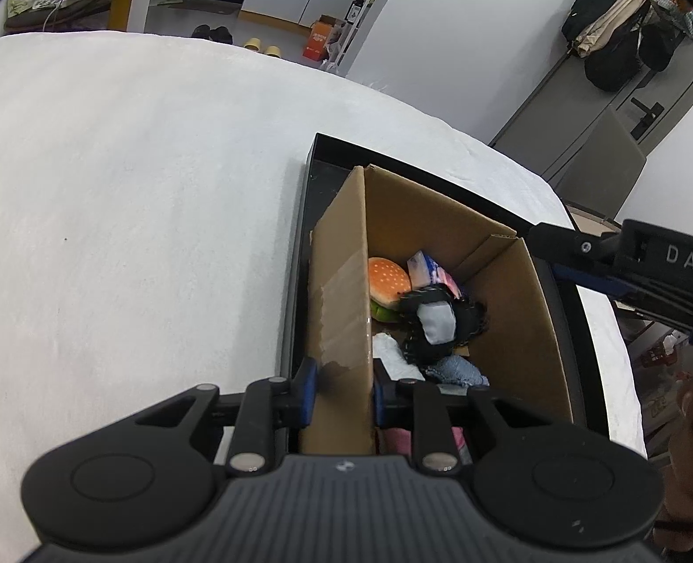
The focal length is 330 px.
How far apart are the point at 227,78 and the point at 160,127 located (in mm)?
166

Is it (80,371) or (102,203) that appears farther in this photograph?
(102,203)

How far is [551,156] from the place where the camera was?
1177 millimetres

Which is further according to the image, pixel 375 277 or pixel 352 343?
pixel 375 277

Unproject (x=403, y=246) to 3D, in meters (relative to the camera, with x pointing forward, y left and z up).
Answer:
(0.240, -0.042, 0.026)

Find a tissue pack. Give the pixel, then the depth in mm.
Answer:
(425, 268), 232 mm

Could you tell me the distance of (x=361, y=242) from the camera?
0.15 meters

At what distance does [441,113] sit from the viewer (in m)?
1.44

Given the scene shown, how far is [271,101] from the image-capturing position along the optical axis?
38.6cm

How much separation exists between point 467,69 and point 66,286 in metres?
1.63

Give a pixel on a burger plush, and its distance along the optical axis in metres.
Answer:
[389, 279], 0.222 metres

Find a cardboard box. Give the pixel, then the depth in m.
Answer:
[515,329], 0.215 m

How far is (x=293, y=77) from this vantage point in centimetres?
45.9

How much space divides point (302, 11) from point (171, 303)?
8.272 ft

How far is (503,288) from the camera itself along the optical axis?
0.23 metres

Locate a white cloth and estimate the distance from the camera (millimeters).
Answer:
(391, 355), 195 millimeters

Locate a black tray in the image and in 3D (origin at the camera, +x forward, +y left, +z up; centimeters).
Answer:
(295, 275), at (22.1, 3.4, 0.4)

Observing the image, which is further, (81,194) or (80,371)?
(81,194)

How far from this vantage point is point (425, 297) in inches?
7.62

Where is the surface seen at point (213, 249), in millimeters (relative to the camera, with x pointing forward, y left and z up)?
(230, 98, 24)

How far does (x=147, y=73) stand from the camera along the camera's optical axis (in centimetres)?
32.4

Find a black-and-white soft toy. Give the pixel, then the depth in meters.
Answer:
(436,324), 0.189 meters

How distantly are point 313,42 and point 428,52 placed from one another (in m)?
0.80
